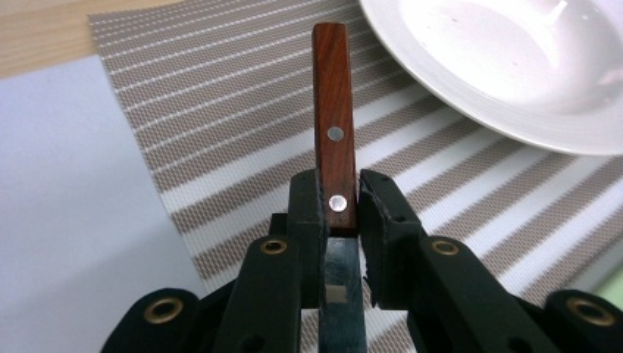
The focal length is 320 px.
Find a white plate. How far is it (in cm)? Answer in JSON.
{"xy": [517, 61], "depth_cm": 21.1}
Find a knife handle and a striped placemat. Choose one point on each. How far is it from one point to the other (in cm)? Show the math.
Knife handle: at (329, 38), depth ~ 11.6 cm
Striped placemat: at (206, 61), depth ~ 18.1 cm
Gap in the image plane ~ 6.9 cm
Depth gap = 18.1 - 11.6 = 6.5 cm
Straight-line distance = sqrt(gap in the image plane**2 + depth gap**2) = sqrt(6.9**2 + 6.5**2) = 9.5 cm
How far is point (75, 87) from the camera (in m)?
0.163
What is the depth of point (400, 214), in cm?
7.8
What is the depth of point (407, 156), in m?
0.175
